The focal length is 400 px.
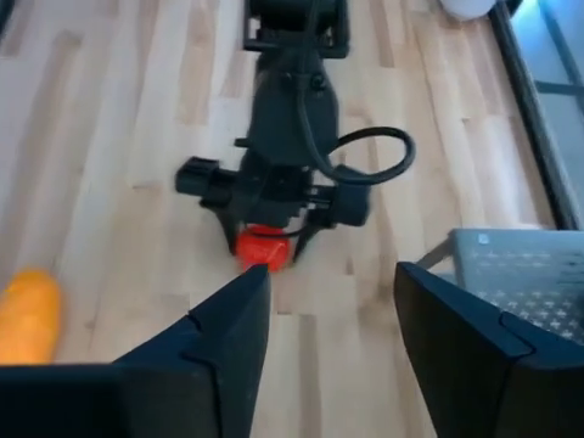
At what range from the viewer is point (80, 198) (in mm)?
445

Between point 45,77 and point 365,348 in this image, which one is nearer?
point 365,348

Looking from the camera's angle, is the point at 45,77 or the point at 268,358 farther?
the point at 45,77

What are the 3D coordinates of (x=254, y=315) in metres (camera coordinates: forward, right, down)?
(0.085, -0.008, 0.020)

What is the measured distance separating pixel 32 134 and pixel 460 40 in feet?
2.044

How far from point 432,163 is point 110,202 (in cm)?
39.6

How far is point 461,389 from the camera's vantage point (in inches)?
2.88

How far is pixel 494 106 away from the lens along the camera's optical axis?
0.573m

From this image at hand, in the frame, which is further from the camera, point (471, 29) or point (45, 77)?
point (471, 29)

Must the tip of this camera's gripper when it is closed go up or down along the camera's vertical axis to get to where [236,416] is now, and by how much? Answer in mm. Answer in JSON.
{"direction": "down", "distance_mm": 19}

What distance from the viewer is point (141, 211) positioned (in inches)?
17.58

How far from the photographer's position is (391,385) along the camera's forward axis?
15.63 inches

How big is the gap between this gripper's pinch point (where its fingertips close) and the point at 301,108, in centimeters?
17.6

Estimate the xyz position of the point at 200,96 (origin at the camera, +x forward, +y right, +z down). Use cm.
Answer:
(52.1, -11.9, -15.9)

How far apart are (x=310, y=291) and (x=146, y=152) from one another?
254 millimetres

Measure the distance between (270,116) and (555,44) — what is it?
234.4 centimetres

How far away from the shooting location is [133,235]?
434 mm

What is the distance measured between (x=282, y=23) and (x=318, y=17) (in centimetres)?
2.7

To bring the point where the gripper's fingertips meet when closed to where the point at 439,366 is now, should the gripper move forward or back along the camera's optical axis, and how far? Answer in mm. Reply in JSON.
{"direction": "back", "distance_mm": 28}

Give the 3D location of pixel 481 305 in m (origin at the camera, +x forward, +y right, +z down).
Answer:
(0.078, 0.038, 0.017)

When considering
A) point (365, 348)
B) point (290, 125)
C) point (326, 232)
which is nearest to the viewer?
point (290, 125)

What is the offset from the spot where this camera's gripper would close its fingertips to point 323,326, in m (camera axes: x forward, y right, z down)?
(0.306, 0.019, 0.094)

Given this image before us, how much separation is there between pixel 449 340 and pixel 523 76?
2.130 feet

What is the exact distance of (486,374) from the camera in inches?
2.55

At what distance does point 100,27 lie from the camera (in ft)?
1.814

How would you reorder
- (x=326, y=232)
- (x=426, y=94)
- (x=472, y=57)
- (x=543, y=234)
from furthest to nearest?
1. (x=472, y=57)
2. (x=426, y=94)
3. (x=326, y=232)
4. (x=543, y=234)

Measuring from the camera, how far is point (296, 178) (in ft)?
1.036
